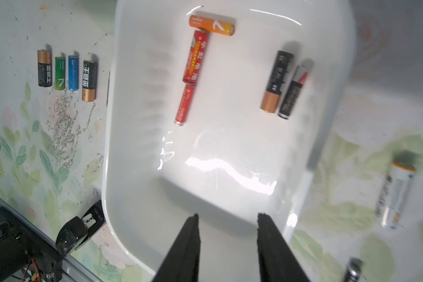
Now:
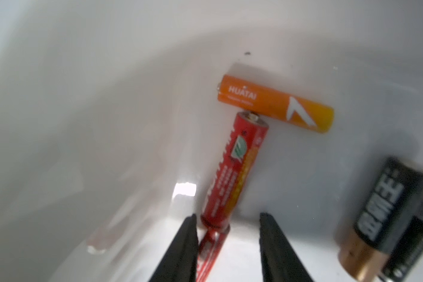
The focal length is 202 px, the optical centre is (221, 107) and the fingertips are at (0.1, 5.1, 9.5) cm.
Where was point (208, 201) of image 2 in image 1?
[184, 71]
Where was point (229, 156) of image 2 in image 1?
[190, 46]
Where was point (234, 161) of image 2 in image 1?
[192, 48]
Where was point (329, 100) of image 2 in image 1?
[232, 21]
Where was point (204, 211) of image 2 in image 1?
[183, 76]
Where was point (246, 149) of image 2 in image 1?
[196, 42]
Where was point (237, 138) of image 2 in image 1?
[192, 37]
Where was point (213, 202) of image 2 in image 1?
[185, 69]
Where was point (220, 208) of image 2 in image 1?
[188, 72]
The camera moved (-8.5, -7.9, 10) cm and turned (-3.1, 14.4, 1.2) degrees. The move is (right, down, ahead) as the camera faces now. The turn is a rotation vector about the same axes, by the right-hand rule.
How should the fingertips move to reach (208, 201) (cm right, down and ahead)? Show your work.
Same point in image 1: (184, 71)
Lens distortion: small, but non-square pixels can throw off triangulation
Estimated depth ≈ 9.1 cm
Right of the camera ≈ -0.6 cm
Down from the camera ≈ 4.0 cm
From the fingertips = (right, down, depth) − fingertips = (-0.6, 4.0, 9.1) − (0.1, 5.1, 9.5) = (-0.7, -1.1, -0.4) cm
Between the fingers? maybe
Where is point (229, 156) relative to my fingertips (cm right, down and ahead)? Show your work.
Same point in image 1: (190, 46)
Lens distortion: small, but non-square pixels can throw off triangulation
Estimated depth ≈ 8.5 cm
Right of the camera ≈ 0.3 cm
Down from the camera ≈ 1.9 cm
From the fingertips = (right, down, depth) − fingertips = (0.3, 1.9, 8.5) − (0.1, 5.1, 9.5) = (0.2, -3.2, -1.0) cm
Between the fingers? no
